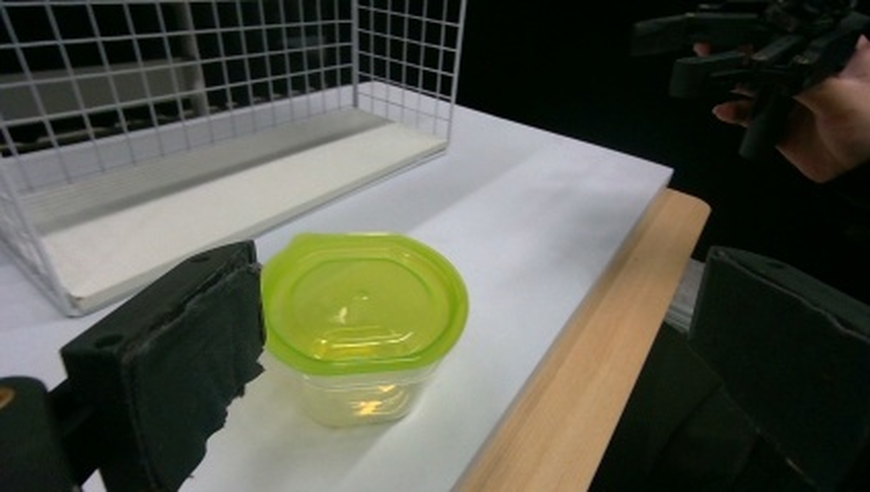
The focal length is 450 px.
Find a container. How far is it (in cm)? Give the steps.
Position in the image: (364, 292)
Edges: (365, 234), (365, 423)
Size in pixels = 423 - 234 = 189 px
Actual size: about 10.1 cm
Distance from the camera = focal length * actual size / size in pixels = 450 * 10.1 / 189 = 24.0 cm
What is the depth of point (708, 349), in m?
0.086
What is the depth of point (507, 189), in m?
0.473
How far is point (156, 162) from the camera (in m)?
0.408
